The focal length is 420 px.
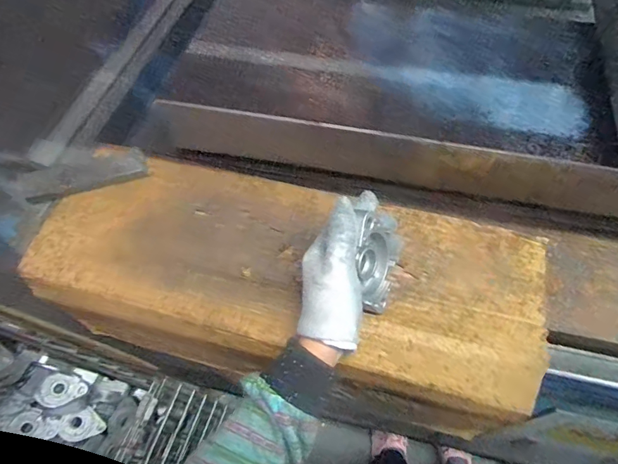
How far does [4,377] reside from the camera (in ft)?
2.246

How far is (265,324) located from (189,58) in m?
0.306

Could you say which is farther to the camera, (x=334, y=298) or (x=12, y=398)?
(x=12, y=398)

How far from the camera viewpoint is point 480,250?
41.8cm

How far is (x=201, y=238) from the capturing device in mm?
475

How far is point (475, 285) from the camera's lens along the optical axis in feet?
1.322

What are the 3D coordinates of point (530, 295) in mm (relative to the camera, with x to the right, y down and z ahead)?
(214, 62, 394)

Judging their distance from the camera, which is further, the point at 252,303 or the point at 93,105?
the point at 93,105

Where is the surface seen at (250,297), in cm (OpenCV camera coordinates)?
(-5.8, 6.6, 42.1)

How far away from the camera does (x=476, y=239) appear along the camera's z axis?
0.424 metres

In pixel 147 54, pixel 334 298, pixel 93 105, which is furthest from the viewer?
pixel 147 54

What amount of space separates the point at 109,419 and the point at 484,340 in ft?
2.532

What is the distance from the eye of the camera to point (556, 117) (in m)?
0.392

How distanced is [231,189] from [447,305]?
270mm

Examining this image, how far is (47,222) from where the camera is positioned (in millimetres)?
475

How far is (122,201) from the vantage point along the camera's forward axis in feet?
1.592

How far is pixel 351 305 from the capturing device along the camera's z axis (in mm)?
335

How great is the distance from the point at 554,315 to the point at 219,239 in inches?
13.77

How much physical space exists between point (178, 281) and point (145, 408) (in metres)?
0.335

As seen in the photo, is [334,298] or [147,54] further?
[147,54]

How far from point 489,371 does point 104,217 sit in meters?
0.432

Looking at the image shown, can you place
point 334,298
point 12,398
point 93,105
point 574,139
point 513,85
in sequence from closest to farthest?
point 334,298 < point 574,139 < point 513,85 < point 93,105 < point 12,398

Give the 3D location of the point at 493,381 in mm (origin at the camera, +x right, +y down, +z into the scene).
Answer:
(166, 134, 367)
